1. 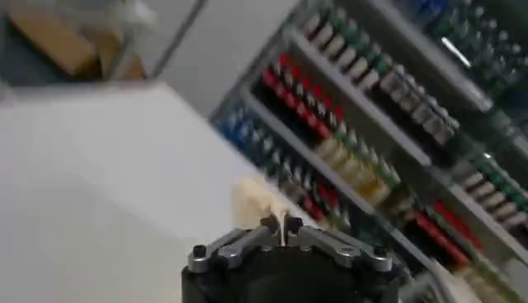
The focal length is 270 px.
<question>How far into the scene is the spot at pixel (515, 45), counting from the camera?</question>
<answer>The distance between the lens and the spot at pixel (515, 45) is 1143 mm.</answer>
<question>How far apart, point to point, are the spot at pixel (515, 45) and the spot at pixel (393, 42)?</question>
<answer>Taking depth into account, the spot at pixel (515, 45) and the spot at pixel (393, 42) are 481 mm apart.</answer>
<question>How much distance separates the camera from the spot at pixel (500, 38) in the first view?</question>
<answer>The spot at pixel (500, 38) in the first view lies at roughly 1143 mm from the camera.</answer>
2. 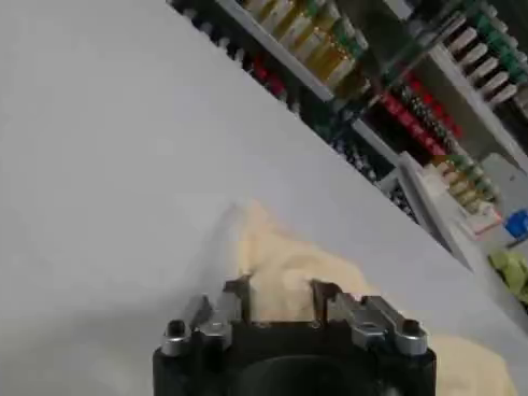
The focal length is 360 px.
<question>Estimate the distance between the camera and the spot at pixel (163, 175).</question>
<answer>The spot at pixel (163, 175) is at a depth of 246 mm.</answer>
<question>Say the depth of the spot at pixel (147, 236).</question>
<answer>Seen from the camera, the spot at pixel (147, 236) lies at a depth of 201 mm.</answer>
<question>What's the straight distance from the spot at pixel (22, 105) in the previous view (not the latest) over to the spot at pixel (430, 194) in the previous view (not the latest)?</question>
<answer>The distance separating the spot at pixel (22, 105) in the previous view (not the latest) and the spot at pixel (430, 194) in the previous view (not the latest) is roughly 1371 mm.</answer>
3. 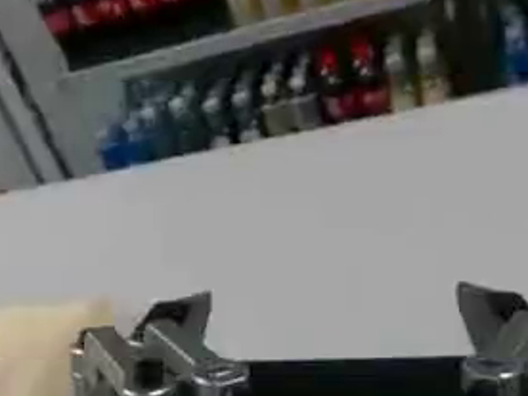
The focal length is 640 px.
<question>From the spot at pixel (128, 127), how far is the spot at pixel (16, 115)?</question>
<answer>From the spot at pixel (128, 127) to the spot at pixel (16, 115) it is 959 mm.</answer>
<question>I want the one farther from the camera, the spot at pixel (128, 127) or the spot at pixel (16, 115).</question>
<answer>Between the spot at pixel (16, 115) and the spot at pixel (128, 127), the one that lies farther from the camera is the spot at pixel (16, 115).</answer>
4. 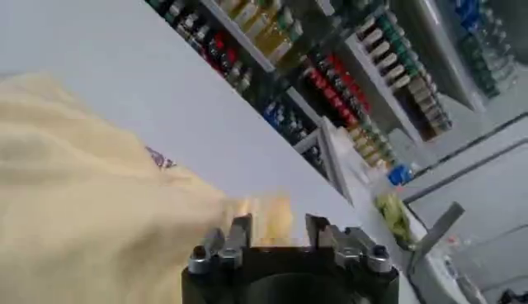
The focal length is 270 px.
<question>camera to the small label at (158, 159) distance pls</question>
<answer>From the lens, the small label at (158, 159) is about 290 mm away.</answer>
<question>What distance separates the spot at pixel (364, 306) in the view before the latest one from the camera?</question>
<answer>Measured from the camera, the spot at pixel (364, 306) in the view before the latest one is 378 mm away.</answer>
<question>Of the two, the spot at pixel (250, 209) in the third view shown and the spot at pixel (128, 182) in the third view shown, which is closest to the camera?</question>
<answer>In the depth comparison of the spot at pixel (250, 209) in the third view shown and the spot at pixel (128, 182) in the third view shown, the closer one is the spot at pixel (250, 209) in the third view shown.</answer>
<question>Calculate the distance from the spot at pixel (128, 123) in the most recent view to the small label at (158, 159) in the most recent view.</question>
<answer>The distance separating the spot at pixel (128, 123) in the most recent view and the small label at (158, 159) in the most recent view is roughly 49 mm.</answer>
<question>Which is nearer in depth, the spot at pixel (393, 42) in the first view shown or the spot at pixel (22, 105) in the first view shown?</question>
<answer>Between the spot at pixel (393, 42) in the first view shown and the spot at pixel (22, 105) in the first view shown, the one that comes first in depth is the spot at pixel (22, 105) in the first view shown.</answer>
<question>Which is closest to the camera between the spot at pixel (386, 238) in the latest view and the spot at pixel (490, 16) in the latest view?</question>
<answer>Measured from the camera, the closer of the spot at pixel (386, 238) in the latest view and the spot at pixel (490, 16) in the latest view is the spot at pixel (386, 238) in the latest view.</answer>
